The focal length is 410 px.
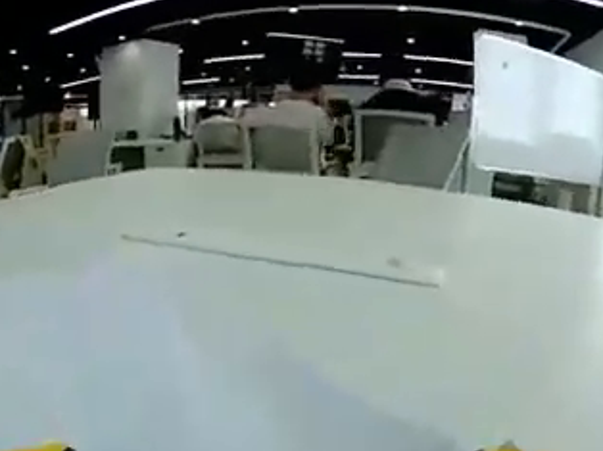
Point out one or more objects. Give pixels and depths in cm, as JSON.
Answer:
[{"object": "long thin white strip", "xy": [292, 256], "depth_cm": 33.5}]

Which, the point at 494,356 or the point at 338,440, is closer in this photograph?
the point at 338,440

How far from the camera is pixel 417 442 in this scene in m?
0.129

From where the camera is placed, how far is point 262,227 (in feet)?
1.406

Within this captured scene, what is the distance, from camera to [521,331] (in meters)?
0.218

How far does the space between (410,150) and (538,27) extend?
4.842 m

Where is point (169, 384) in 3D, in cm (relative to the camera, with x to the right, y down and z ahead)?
(-5.6, 6.7, 15.6)

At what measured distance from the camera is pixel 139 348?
182 millimetres

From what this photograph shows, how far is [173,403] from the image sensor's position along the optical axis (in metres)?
0.143

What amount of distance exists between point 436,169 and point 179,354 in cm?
90.9

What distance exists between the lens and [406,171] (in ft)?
3.646

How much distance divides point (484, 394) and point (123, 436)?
152mm

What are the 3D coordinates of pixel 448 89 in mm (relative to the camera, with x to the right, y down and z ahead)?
(2145, -2027, 5420)

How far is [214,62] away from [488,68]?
4.737m

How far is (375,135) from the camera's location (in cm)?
217.9

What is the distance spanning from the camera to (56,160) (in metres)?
2.276

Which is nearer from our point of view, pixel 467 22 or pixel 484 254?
pixel 484 254

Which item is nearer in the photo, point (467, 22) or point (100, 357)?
point (100, 357)
